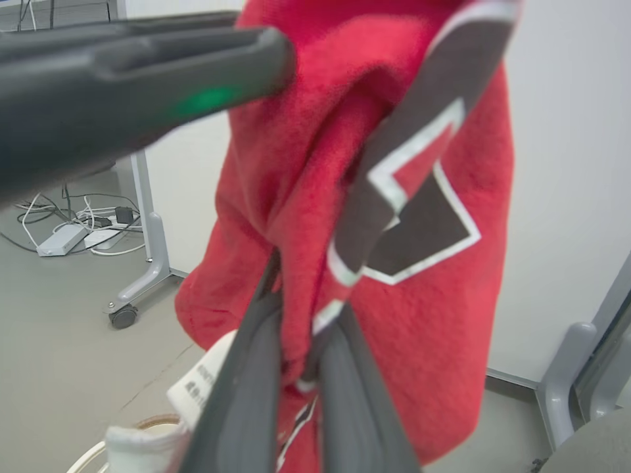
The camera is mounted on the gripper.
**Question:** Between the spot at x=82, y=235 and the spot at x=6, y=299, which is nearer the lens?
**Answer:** The spot at x=6, y=299

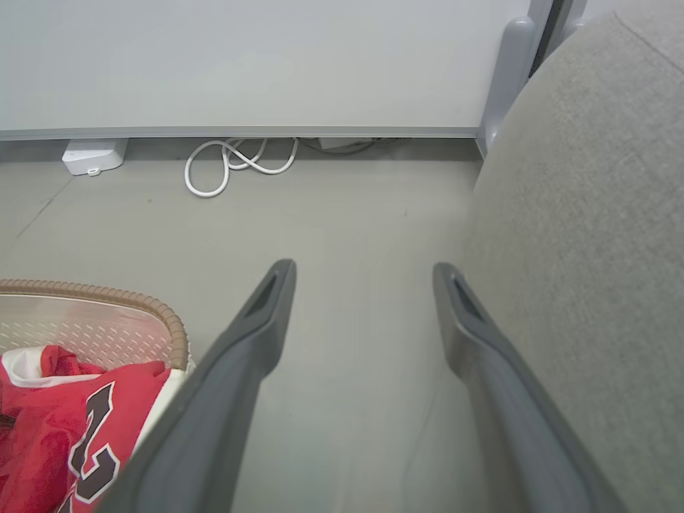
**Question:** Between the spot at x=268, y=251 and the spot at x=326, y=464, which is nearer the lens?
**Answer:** The spot at x=326, y=464

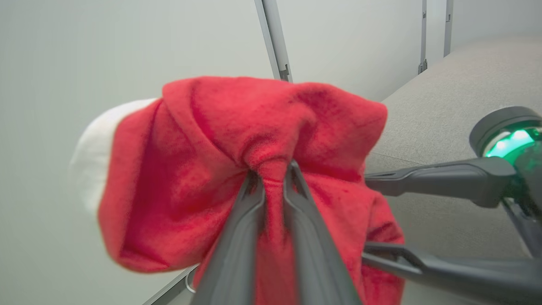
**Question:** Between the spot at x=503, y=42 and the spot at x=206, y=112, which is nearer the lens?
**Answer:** The spot at x=206, y=112

